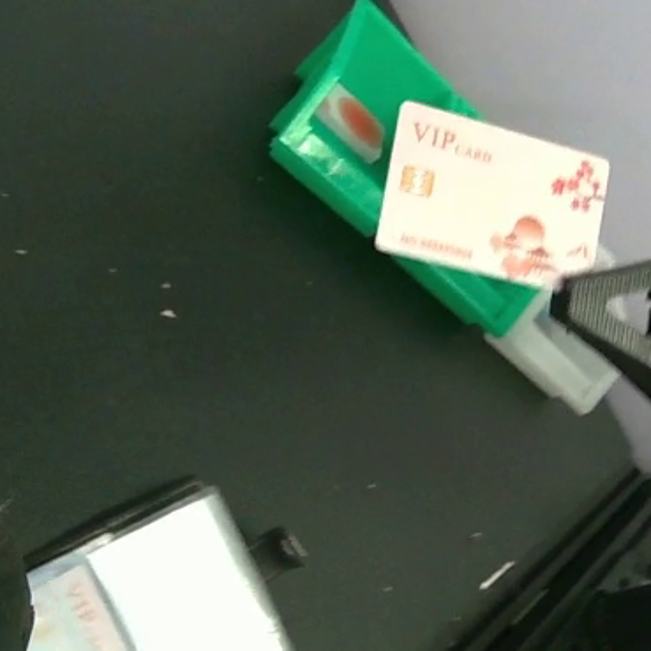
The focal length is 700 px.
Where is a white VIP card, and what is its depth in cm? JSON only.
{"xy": [484, 198], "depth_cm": 25.2}
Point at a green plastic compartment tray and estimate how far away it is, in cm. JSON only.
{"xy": [394, 69], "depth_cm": 59.3}
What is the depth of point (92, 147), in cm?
38.8
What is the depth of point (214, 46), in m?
0.518
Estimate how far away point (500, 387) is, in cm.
58.6
